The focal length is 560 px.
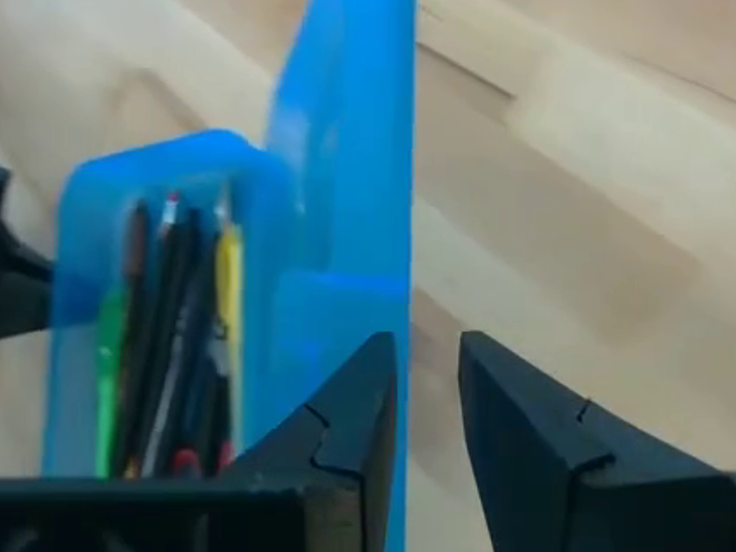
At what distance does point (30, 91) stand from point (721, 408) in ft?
1.50

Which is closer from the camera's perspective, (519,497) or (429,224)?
(519,497)

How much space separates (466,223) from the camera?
23.3 centimetres

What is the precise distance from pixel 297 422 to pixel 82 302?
10.95 inches

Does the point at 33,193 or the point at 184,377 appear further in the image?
the point at 33,193

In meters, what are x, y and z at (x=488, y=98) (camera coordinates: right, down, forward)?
(0.050, -0.074, 0.234)

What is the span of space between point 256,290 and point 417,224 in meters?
0.08

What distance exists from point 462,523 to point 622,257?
11.8 centimetres

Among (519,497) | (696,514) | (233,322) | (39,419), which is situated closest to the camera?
(696,514)

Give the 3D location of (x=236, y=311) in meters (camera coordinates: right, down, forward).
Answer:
(-0.061, 0.016, 0.266)

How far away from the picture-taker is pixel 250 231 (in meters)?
0.27

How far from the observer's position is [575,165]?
213 mm

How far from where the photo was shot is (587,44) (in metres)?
0.21

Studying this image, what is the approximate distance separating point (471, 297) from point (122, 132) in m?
0.25

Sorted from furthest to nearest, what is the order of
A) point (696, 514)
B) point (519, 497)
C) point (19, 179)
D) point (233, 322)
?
1. point (19, 179)
2. point (233, 322)
3. point (519, 497)
4. point (696, 514)

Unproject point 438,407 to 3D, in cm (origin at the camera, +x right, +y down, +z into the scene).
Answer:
(2.9, 5.3, 23.0)

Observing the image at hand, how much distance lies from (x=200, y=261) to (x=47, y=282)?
0.10 m

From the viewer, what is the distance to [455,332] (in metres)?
0.23

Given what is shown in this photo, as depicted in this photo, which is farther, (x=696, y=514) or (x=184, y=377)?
(x=184, y=377)

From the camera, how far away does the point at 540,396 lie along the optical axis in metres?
0.08

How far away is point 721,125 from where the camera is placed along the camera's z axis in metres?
0.19

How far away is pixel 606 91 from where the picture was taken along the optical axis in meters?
0.21

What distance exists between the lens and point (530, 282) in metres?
0.22
